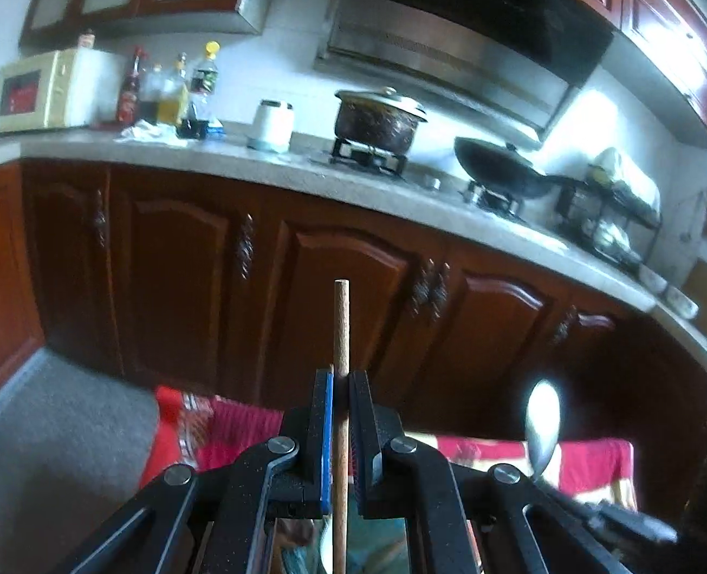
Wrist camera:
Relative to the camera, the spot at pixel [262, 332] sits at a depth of 0.79m.
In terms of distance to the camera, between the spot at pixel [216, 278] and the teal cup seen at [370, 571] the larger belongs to the spot at pixel [216, 278].
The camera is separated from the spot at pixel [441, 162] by 1.14m.
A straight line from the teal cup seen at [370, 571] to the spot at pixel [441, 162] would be 1.20m long.
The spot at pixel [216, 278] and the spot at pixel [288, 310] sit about 0.18m from each other.
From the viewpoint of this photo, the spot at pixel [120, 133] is 0.65m away.
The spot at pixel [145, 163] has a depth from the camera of 0.58m.
